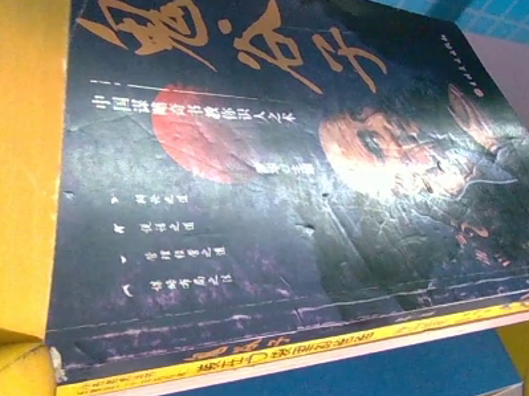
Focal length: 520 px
Prompt: how much further does the gripper need to advance to be level with the book @ (x=302, y=175)
I need it in cm. Answer in JSON.
Response: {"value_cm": 8.2}

Prompt: Find the left/right offset of the book @ (x=302, y=175) relative to the tips of the gripper. I need it in cm. Answer in JSON. Count left as positive.
Response: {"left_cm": -0.5}

